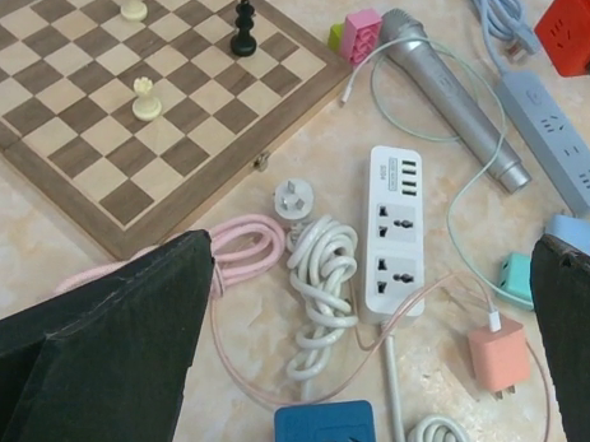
1. Suppose the image is rotated so its left edge becomes the top edge. Would the blue power strip seen at (324, 432) be above or below the orange plug adapter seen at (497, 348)?
1. above
2. below
1. above
2. Spin the picture half a turn in its own plane. Which side of the white power strip seen at (391, 241) is the orange plug adapter on then, right or left?
1. right
2. left
2. left
3. If the robot kept only the left half of the image, would the white power strip seen at (391, 241) still be visible?
1. yes
2. no
2. no
